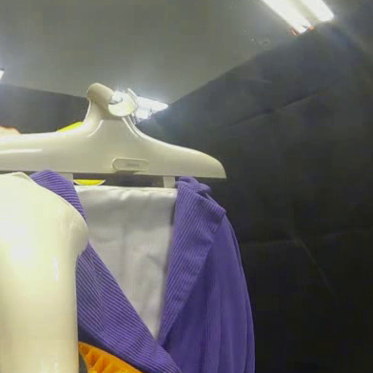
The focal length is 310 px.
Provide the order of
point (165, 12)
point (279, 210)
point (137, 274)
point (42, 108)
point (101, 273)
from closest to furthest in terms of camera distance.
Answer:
point (101, 273) < point (137, 274) < point (279, 210) < point (42, 108) < point (165, 12)

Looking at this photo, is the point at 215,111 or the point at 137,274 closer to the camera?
the point at 137,274

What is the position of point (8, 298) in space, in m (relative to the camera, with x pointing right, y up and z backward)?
(-0.063, -0.050, -0.095)

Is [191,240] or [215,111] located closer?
[191,240]

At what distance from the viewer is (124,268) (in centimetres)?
30.3

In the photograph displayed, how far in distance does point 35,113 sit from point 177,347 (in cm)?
100.8

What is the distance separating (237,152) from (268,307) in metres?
0.510

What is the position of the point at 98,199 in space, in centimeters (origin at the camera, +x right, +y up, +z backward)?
(-8.9, -1.5, -30.5)

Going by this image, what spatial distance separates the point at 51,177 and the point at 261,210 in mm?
688

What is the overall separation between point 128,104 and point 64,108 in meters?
0.869

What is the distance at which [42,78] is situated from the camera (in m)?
2.791

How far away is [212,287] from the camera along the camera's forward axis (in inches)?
13.92

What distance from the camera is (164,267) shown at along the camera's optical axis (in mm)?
331

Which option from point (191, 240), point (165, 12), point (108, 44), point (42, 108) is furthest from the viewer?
point (108, 44)

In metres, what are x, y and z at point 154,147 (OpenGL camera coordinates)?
(-0.039, 0.057, -0.401)

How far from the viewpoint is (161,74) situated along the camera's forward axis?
3.260m

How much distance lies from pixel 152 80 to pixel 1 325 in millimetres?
3548

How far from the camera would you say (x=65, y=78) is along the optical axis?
9.518 ft

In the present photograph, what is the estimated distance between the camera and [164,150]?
412 millimetres

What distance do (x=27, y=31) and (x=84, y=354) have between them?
2766mm

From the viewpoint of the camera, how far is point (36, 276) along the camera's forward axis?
10.4 cm

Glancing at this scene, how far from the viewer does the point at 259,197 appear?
884mm

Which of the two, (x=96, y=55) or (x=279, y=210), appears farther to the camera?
(x=96, y=55)
